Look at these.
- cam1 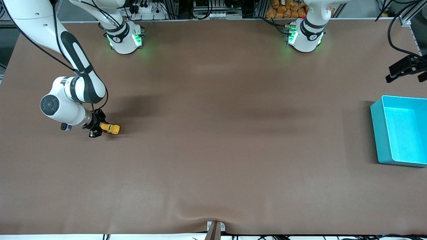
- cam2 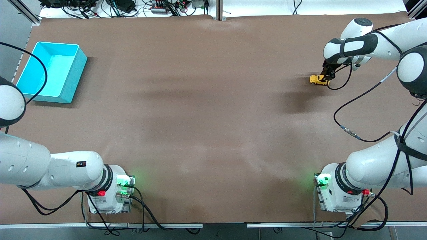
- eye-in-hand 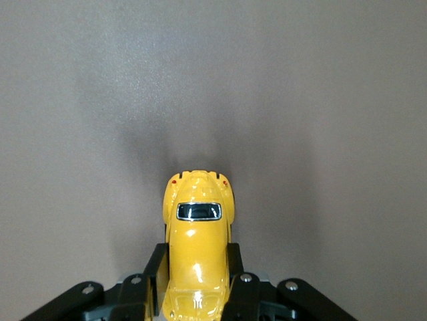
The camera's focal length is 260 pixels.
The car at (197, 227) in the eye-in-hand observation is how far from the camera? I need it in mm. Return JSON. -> {"result_mm": 145}
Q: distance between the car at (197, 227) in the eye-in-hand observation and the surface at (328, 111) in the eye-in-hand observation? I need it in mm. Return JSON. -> {"result_mm": 127}
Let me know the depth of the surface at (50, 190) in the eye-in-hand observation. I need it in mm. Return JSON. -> {"result_mm": 178}
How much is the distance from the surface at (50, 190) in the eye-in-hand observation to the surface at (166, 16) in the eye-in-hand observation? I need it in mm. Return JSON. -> {"result_mm": 142}
